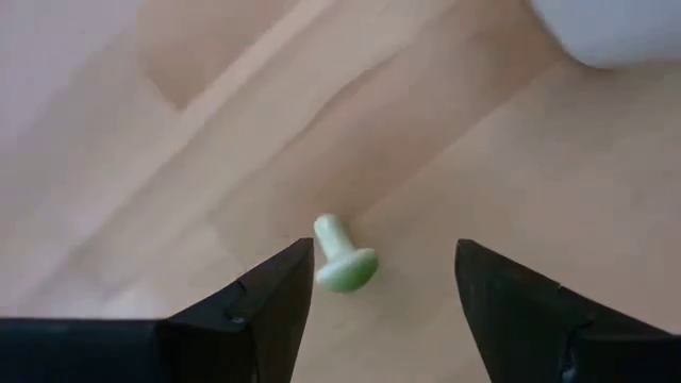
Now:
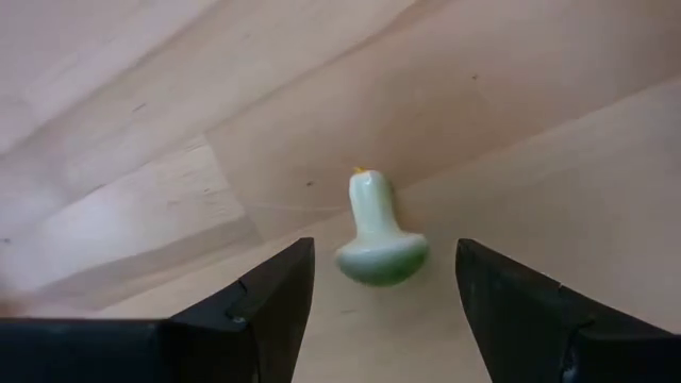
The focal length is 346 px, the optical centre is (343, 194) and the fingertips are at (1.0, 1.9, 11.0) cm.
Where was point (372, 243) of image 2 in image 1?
[335, 262]
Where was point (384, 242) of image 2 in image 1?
[343, 259]
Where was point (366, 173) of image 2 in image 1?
[324, 216]
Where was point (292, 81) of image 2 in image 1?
[259, 168]
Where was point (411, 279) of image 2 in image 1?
[368, 283]
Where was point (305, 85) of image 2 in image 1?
[269, 168]
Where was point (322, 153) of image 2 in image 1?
[291, 211]
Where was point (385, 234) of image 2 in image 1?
[344, 254]
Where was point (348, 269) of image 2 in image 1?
[324, 284]
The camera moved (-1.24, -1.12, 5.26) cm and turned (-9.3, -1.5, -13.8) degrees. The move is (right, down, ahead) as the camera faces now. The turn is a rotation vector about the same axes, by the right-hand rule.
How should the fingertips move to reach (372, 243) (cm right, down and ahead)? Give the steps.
Match in image 1: (335, 262)
Lens distortion: small
Corrected for the turn = (335, 262) rotated by (9.3, 1.5, 13.8) degrees = (335, 203)
Parallax in y = 203 - 243 = -40 px
Pixels from centre = 203 - 194 = 9 px
Depth = (focal length * move down - pixels from centre * move ahead) / parallax = (346 * (-1.12) - 9 * 5.26) / (-40) = (-387.52 - 47.34) / (-40) = -434.86 / (-40) = 10.9 cm
Right of the camera = (x - centre x) * depth / focal length = (372 - 343) * 10.9 / 346 = 0.9 cm
Down from the camera = (y - centre y) * depth / focal length = (243 - 194) * 10.9 / 346 = 1.5 cm
Offset = (right, down, depth) - fingertips = (0.9, 1.5, 10.9) - (1.0, 1.9, 11.0) = (-0.1, -0.4, -0.1) cm
Between the fingers? yes
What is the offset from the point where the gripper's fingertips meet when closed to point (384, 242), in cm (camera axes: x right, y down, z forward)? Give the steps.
Match in image 1: (343, 259)
Lens distortion: small
Corrected for the turn = (343, 259) rotated by (9.3, 1.5, 13.8) degrees = (343, 202)
Parallax in x = 343 - 384 = -41 px
Pixels from centre = 343 - 343 = 0 px
Depth = (focal length * move right - pixels from centre * move ahead) / parallax = (346 * (-1.24) - 0 * 5.26) / (-41) = (-429.04 - 0) / (-41) = -429.04 / (-41) = 10.5 cm
Right of the camera = (x - centre x) * depth / focal length = (384 - 343) * 10.5 / 346 = 1.2 cm
Down from the camera = (y - centre y) * depth / focal length = (242 - 194) * 10.5 / 346 = 1.5 cm
Offset = (right, down, depth) - fingertips = (1.2, 1.5, 10.5) - (1.0, 1.9, 11.0) = (0.2, -0.4, -0.5) cm
Between the fingers? yes
